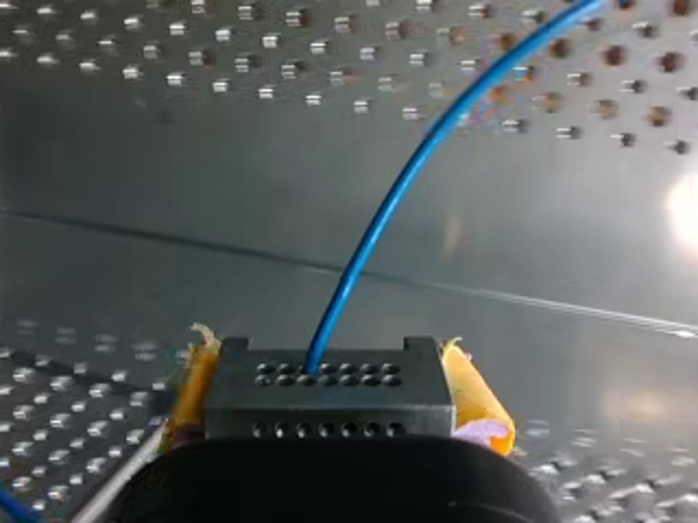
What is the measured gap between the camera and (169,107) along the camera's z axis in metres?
0.280

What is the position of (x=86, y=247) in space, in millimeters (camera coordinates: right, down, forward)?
(-121, -7, 298)

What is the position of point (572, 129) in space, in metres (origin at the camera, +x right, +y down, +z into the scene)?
(0.087, -0.051, 0.262)

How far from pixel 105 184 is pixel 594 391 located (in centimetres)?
23.0

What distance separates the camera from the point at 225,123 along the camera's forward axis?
10.97 inches

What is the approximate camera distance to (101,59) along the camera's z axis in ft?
0.918

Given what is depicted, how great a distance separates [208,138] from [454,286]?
0.123m

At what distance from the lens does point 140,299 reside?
300mm

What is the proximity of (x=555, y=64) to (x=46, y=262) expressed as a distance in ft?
0.777

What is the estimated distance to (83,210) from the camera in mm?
294

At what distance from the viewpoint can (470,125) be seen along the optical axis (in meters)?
0.266

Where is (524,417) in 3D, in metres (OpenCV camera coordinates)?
(0.076, 0.067, 0.286)

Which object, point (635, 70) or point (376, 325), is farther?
point (376, 325)

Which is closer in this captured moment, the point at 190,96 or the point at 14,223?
the point at 190,96

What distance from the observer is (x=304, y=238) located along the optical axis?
284 mm

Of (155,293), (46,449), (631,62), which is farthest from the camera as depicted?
(46,449)

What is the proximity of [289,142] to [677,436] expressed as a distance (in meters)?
0.203

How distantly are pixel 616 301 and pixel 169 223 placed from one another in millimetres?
192

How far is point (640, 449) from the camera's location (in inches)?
11.13

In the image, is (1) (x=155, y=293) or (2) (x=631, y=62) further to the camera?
(1) (x=155, y=293)

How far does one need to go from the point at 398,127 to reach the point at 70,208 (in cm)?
15.2

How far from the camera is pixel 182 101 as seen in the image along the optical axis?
27.9 cm

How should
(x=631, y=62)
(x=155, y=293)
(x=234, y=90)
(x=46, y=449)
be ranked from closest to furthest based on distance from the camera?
(x=631, y=62)
(x=234, y=90)
(x=155, y=293)
(x=46, y=449)
